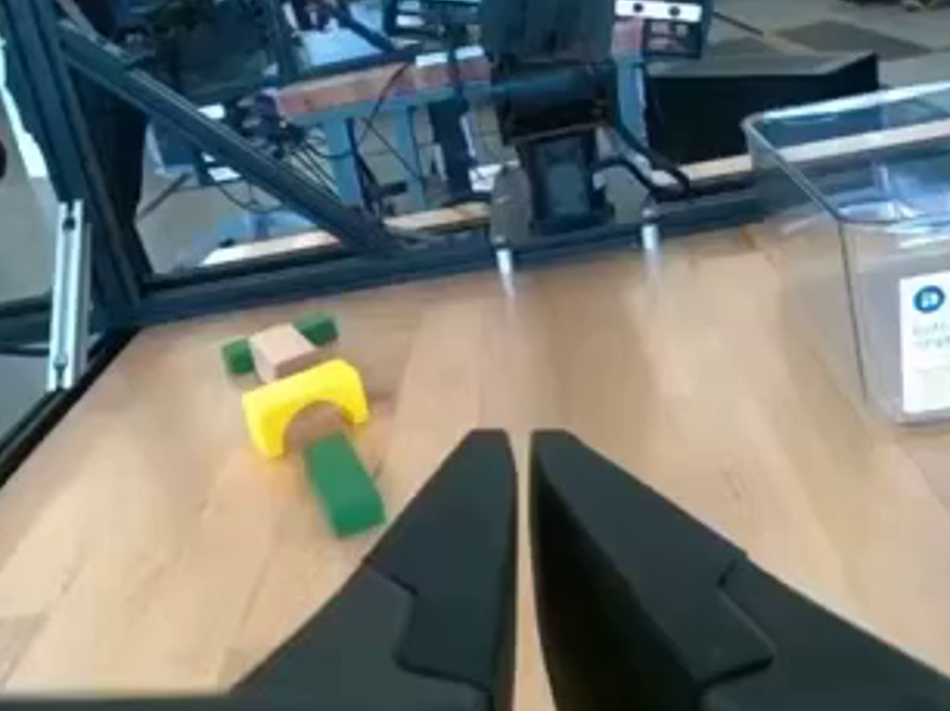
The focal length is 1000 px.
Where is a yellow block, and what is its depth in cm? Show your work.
Pixel: (321, 386)
Endpoints: (248, 430), (361, 387)
Apparent size = sqrt((361 - 248)**2 + (430 - 387)**2) = 121 px
Real size ~ 6.4 cm
Depth = focal length * real size / apparent size = 1000 * 6.4 / 121 = 52.9 cm
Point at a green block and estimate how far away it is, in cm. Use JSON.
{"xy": [339, 479], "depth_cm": 47.7}
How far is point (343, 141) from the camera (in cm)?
199.6
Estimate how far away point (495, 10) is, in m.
0.56
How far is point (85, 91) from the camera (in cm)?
73.9
